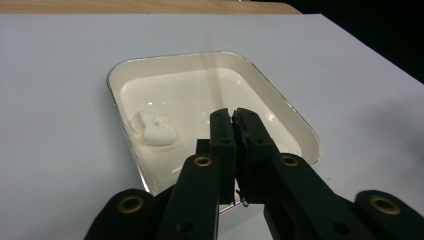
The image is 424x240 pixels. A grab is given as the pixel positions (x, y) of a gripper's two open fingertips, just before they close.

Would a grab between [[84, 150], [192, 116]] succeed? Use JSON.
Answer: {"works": true}

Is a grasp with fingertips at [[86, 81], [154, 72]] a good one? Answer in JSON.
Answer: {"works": false, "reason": "finger_hits_object"}

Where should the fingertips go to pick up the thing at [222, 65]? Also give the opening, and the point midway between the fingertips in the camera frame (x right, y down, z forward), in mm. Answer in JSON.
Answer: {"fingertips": [[106, 146], [184, 125]], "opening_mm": 59, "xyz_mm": [-47, 12, 162]}

